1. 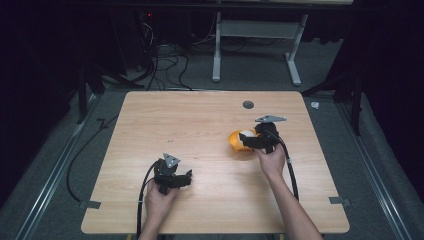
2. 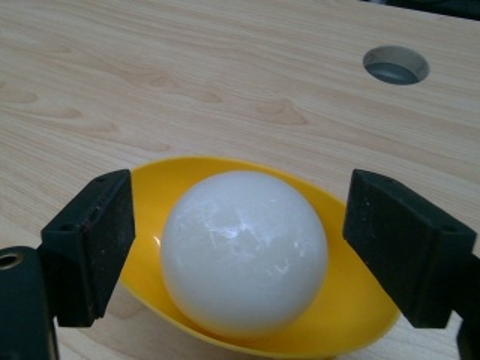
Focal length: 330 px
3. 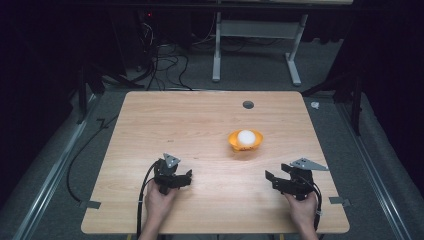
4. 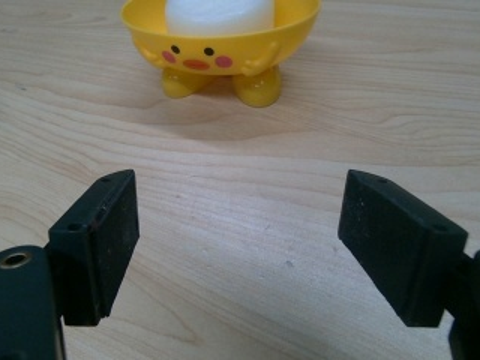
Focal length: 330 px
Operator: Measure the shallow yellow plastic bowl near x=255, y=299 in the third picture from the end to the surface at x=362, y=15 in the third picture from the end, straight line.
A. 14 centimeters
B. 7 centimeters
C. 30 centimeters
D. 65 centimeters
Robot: C
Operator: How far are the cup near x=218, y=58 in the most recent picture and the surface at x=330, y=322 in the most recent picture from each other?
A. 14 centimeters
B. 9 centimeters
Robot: A
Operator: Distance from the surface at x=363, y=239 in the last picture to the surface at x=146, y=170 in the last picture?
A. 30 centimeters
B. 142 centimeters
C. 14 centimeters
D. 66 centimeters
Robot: C
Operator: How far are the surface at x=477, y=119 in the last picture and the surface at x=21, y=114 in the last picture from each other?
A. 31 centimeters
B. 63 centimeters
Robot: A
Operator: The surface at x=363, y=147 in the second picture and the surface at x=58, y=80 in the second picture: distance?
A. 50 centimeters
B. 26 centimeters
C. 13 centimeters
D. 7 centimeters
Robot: B
